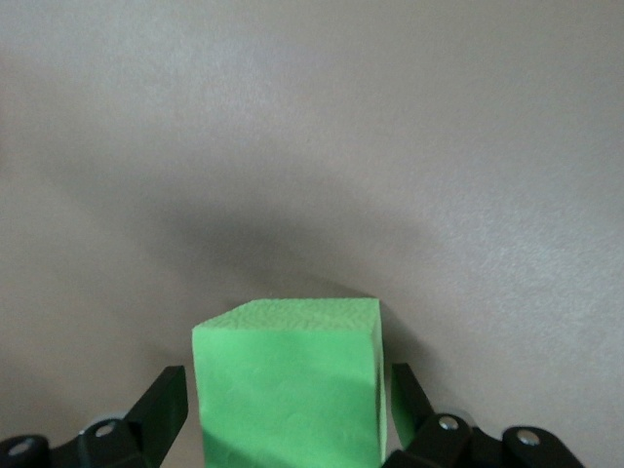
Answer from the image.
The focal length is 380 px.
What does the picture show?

A bright green block sits between two black gripper fingers against a plain greyish surface with soft shadows.

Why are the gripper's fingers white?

The gripper's fingers are black, not white.

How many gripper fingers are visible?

Two.

How far does the green block at x=289, y=390 lie from the point of view of this shot in metres?

0.115m

